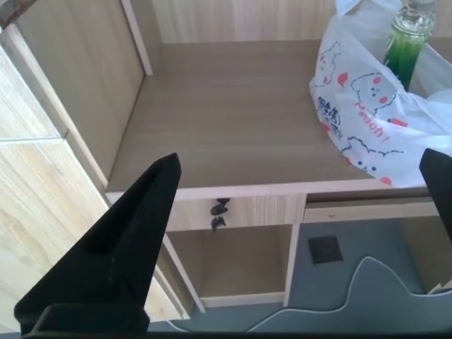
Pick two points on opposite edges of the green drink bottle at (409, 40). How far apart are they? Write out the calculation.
Physical span ≈ 5.5 cm
Edge pixels: (391, 33), (422, 46)
Span in pixels = √((422 - 391)² + (46 - 33)²) = 34 px
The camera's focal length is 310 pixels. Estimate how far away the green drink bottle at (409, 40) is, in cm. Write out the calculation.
Distance from the camera = focal length × physical span / span in pixels = 310 × 5.5 / 34 = 50.1 cm
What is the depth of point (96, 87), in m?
0.46
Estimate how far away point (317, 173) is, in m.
0.50
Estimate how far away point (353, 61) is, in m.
0.47
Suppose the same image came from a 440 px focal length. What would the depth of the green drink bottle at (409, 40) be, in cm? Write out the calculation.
Distance from the camera = focal length × physical span / span in pixels = 440 × 5.5 / 34 = 71.2 cm
